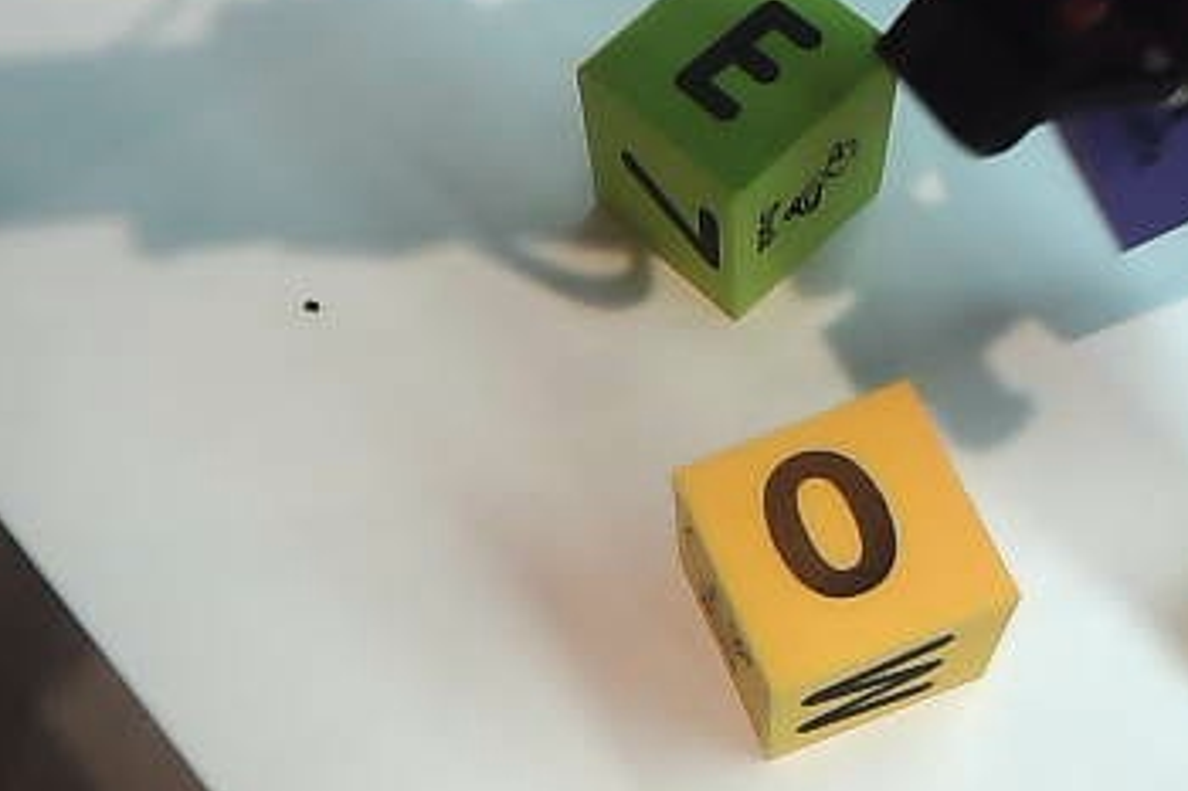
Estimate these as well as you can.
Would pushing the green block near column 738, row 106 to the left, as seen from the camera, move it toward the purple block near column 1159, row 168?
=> no
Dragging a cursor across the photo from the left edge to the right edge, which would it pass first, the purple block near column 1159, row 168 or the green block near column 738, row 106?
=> the green block
